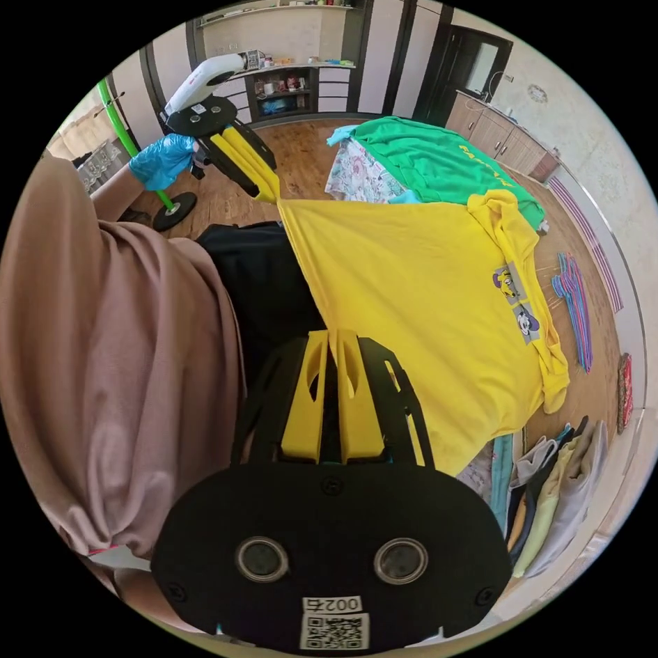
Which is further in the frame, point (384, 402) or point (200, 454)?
point (200, 454)

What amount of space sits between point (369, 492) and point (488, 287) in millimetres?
496

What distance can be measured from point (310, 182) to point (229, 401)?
1.92m

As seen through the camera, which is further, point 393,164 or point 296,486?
point 393,164

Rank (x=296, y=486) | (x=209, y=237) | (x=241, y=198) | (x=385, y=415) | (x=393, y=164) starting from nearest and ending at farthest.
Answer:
(x=296, y=486) → (x=385, y=415) → (x=209, y=237) → (x=393, y=164) → (x=241, y=198)

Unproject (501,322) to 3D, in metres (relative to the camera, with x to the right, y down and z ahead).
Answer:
(0.397, -0.019, 0.342)

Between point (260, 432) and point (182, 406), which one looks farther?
point (182, 406)

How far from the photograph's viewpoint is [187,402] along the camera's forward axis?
0.13 metres

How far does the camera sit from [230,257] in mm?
247

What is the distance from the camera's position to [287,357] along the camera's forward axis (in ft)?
0.31

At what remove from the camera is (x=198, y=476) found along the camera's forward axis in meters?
0.12

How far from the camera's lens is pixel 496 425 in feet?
0.86

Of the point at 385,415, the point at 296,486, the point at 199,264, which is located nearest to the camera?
the point at 296,486

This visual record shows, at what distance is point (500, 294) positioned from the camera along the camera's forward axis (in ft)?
1.14

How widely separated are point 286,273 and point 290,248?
0.05 metres

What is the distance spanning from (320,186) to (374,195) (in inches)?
44.63

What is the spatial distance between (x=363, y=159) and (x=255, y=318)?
813 mm

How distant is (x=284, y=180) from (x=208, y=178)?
0.97 meters

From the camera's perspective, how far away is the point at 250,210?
1.36 m

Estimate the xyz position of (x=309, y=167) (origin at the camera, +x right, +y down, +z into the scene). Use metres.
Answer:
(-0.203, -1.631, 1.574)

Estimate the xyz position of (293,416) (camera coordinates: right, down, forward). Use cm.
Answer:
(-1.3, 3.3, 6.8)

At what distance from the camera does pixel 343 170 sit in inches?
31.93

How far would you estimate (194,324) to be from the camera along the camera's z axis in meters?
0.17
